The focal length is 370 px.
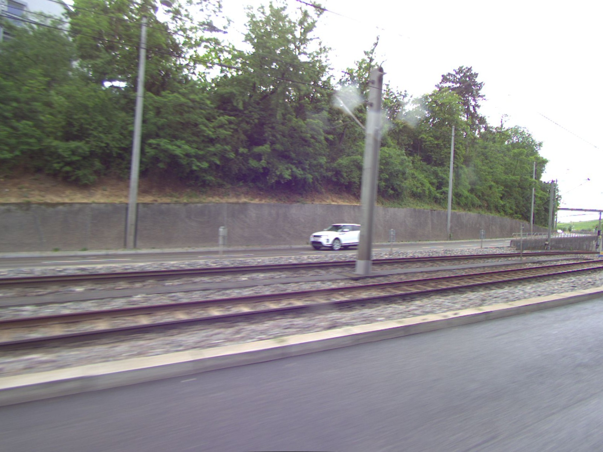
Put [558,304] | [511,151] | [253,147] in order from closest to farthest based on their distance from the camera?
[558,304] → [253,147] → [511,151]

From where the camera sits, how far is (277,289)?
917 cm

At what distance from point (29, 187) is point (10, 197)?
1.46 metres

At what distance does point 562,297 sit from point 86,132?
22.6 meters

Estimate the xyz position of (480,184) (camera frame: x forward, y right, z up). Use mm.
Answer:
(51809, 24607, 5453)

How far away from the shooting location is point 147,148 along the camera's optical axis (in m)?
20.1

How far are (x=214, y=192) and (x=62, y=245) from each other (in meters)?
9.12

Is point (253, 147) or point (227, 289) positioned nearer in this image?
point (227, 289)

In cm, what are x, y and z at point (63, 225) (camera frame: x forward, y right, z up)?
(1718, -1121, 1)

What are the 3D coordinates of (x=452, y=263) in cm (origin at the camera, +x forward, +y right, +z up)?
(1500, 603, -142)

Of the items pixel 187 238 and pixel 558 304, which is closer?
pixel 558 304

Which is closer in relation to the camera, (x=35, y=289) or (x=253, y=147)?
(x=35, y=289)

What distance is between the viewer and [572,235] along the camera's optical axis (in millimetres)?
42474

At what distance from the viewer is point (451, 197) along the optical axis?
44241 mm

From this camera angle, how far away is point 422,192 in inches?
1543

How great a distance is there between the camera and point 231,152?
74.9 feet

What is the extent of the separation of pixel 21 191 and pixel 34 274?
11160 millimetres

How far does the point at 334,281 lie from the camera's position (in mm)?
10508

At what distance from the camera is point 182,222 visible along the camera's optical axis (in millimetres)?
20796

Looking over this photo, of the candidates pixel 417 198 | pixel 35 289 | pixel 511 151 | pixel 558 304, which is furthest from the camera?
pixel 511 151

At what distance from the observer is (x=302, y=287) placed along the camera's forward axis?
31.7 ft

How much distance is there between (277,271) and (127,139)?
1460 centimetres

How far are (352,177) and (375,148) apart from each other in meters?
18.9
